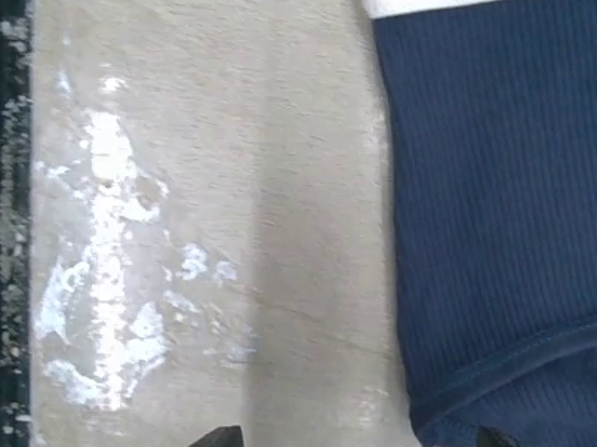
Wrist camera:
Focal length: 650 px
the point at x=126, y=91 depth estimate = 16 centimeters
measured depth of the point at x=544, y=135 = 15 centimeters
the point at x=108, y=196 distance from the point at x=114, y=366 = 4 centimeters
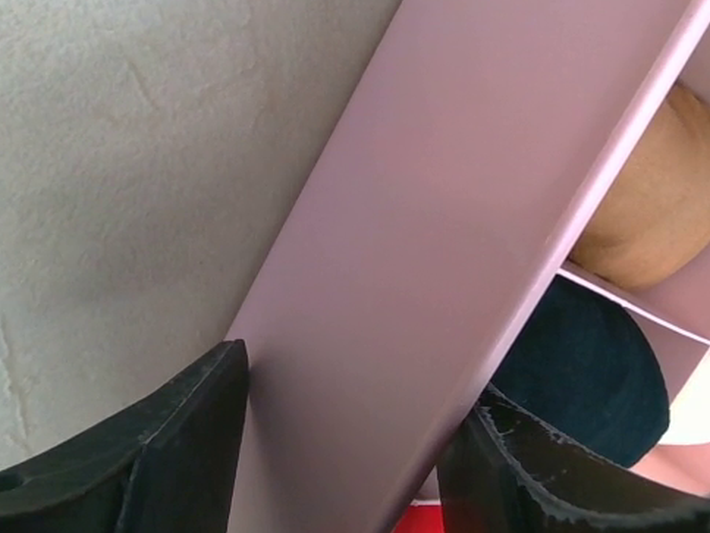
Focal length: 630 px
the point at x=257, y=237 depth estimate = 17 centimeters
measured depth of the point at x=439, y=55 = 12 centimeters
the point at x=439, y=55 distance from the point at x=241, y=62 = 5 centimeters
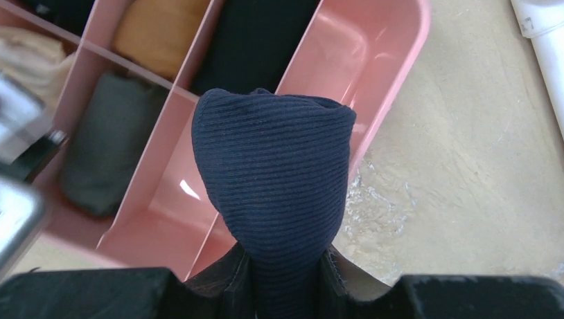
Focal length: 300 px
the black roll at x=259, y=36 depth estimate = 19 centimeters
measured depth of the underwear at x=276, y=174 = 9 centimeters
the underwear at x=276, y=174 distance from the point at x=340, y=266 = 3 centimeters
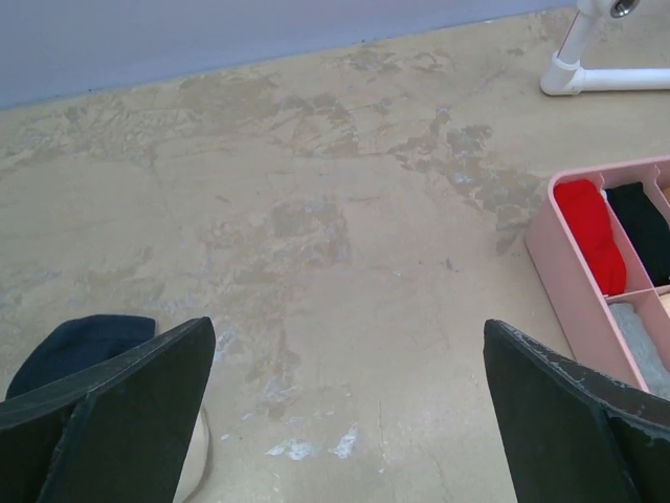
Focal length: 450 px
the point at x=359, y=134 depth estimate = 52 centimeters
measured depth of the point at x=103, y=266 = 44 centimeters
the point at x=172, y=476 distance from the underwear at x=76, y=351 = 29 centimeters
